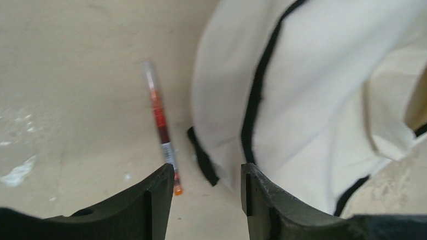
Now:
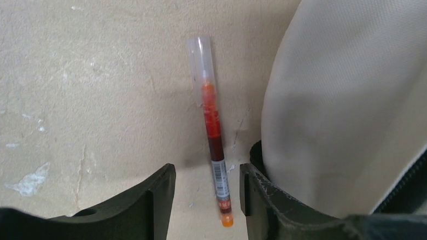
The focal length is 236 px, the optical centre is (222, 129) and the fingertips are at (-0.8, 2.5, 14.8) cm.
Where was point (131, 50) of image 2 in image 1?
[100, 71]
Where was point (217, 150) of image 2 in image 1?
[165, 135]
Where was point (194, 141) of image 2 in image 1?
[144, 128]
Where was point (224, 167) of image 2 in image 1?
[172, 147]
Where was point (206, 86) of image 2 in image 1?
[153, 92]
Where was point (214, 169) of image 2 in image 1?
[163, 149]
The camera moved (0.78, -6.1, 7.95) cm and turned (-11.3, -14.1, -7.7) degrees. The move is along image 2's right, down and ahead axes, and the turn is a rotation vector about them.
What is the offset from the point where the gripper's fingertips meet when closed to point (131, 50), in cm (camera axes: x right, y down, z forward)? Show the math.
Match in image 1: (100, 71)
Lens distortion: small
Without the rotation = (100, 71) rotated by (11.3, 14.1, 7.7) degrees = (172, 14)
Parallax in x = 172 - 131 = 41 px
Pixels from centre = 172 - 222 = -50 px
Depth = (focal length · move right - pixels from centre · move ahead) / parallax = (236 · 0.78 - (-50) · 7.95) / 41 = (184.08 - (-397.5)) / 41 = 581.58 / 41 = 14.2 cm
Right of the camera = (x - centre x) · depth / focal length = (131 - 222) · 14.2 / 236 = -5.5 cm
Down from the camera = (y - centre y) · depth / focal length = (50 - 129) · 14.2 / 236 = -4.8 cm
From the fingertips = (right, down, depth) - fingertips = (-5.5, -4.8, 14.2) - (-0.8, 2.5, 14.8) = (-4.7, -7.3, -0.6) cm
If I closed now, would that point be between the fingertips? no
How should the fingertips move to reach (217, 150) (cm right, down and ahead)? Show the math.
Match in image 1: (165, 135)
Lens distortion: small
Without the rotation = (165, 135) rotated by (11.3, 14.1, 7.7) degrees = (227, 85)
Parallax in y = 85 - 150 = -65 px
Pixels from centre = 85 - 129 = -44 px
Depth = (focal length · move down - pixels from centre · move ahead) / parallax = (236 · (-6.1) - (-44) · 7.95) / (-65) = (-1439.6 - (-349.8)) / (-65) = -1089.8 / (-65) = 16.8 cm
Right of the camera = (x - centre x) · depth / focal length = (217 - 222) · 16.8 / 236 = -0.4 cm
Down from the camera = (y - centre y) · depth / focal length = (150 - 129) · 16.8 / 236 = 1.5 cm
From the fingertips = (right, down, depth) - fingertips = (-0.4, 1.5, 16.8) - (-0.8, 2.5, 14.8) = (0.4, -1.0, 2.0) cm
If I closed now, would that point be between the fingertips? no
